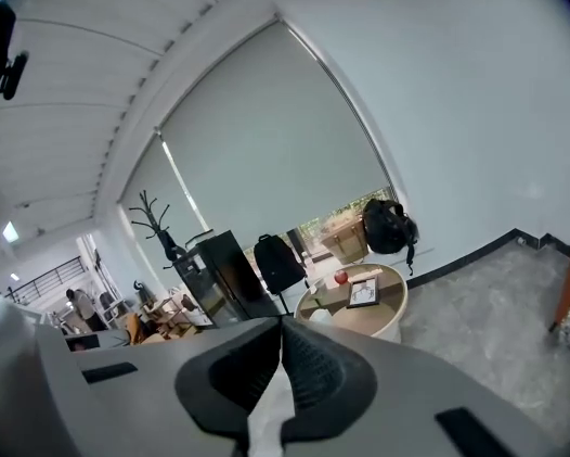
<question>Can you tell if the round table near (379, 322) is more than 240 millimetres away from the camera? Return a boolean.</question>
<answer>True</answer>
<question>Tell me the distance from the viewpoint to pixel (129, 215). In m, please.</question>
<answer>2.168 metres</answer>
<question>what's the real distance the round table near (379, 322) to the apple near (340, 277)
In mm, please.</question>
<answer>361 millimetres</answer>
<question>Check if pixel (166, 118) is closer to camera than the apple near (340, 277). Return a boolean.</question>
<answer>False</answer>
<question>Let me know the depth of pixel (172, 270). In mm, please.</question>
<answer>2096 millimetres</answer>
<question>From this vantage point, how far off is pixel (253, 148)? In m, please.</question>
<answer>1.354 metres</answer>
